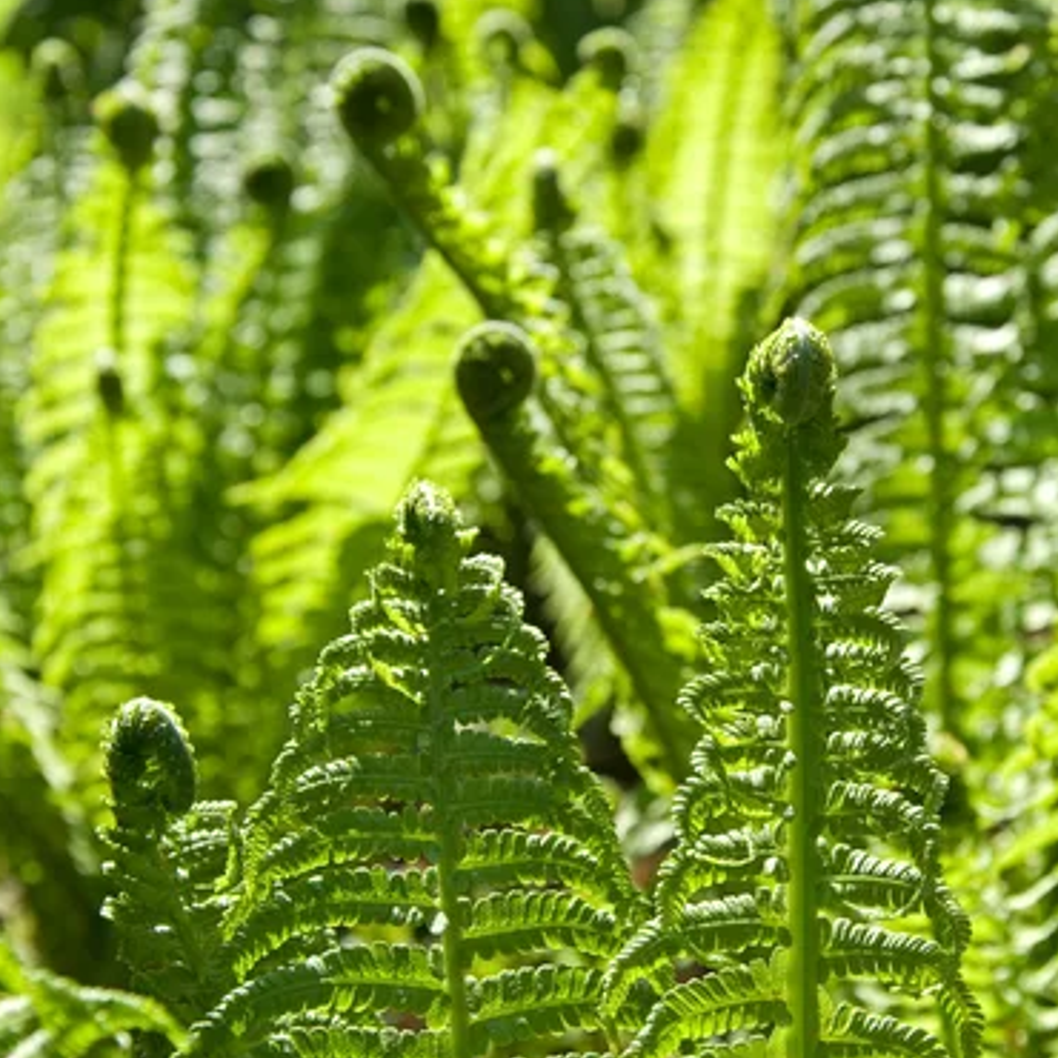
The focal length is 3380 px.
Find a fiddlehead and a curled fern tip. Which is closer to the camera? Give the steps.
Fiddlehead: pixel (584, 536), depth ≈ 110.3 cm
Curled fern tip: pixel (147, 764), depth ≈ 85.8 cm
Depths: 85.8 < 110.3
Closer: curled fern tip
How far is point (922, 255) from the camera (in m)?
1.33
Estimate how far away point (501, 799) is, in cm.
87.9
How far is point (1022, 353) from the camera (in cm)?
133.8
